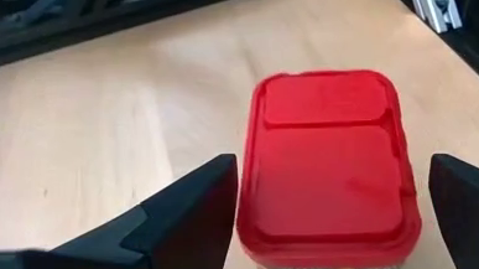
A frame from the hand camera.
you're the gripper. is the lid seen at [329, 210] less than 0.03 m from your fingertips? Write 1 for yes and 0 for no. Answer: 1
